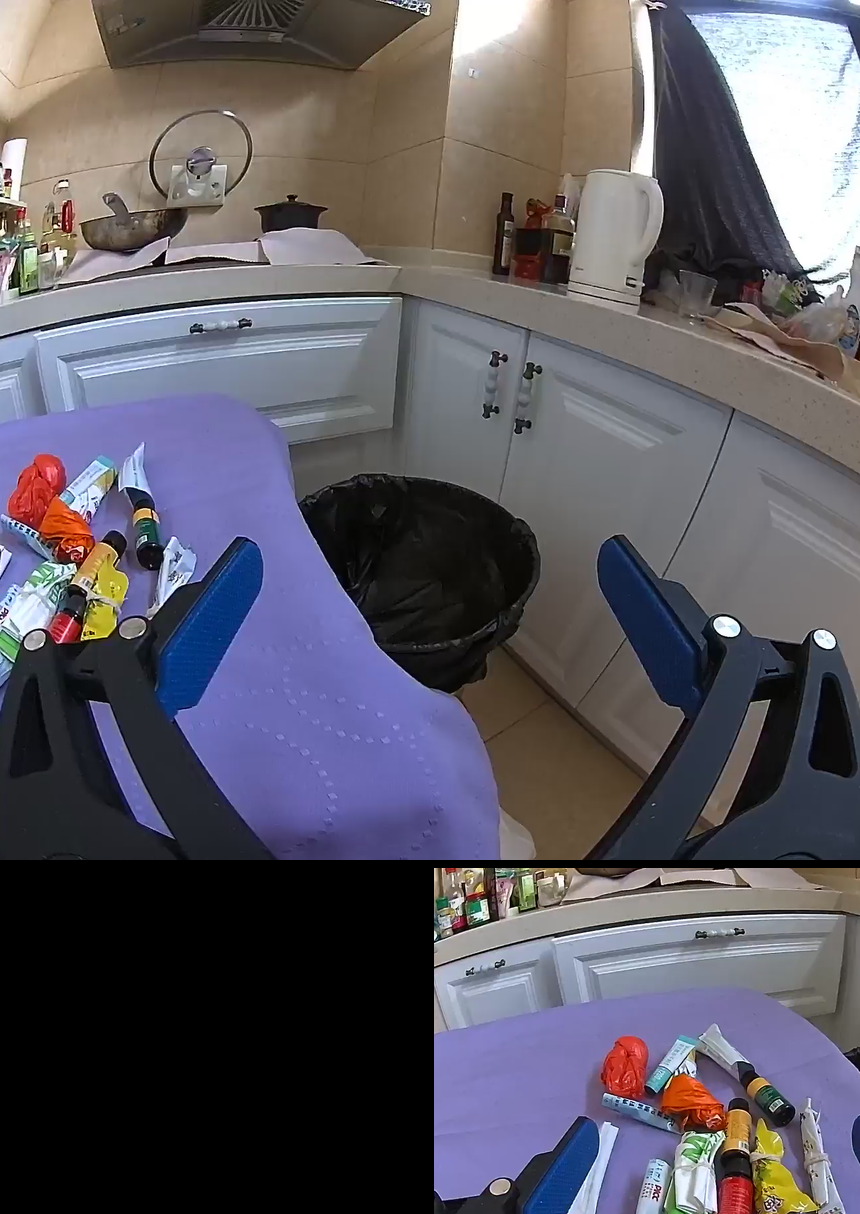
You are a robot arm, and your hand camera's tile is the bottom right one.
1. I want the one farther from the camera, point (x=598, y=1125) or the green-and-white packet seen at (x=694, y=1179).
Point (x=598, y=1125).
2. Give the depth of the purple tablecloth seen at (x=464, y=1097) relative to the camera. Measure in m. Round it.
0.36 m.
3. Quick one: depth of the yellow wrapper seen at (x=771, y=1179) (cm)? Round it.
19 cm.
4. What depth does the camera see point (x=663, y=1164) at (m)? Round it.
0.22 m.
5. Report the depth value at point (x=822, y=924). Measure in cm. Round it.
70 cm.
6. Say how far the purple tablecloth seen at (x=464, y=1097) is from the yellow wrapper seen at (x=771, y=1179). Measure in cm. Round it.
37 cm.
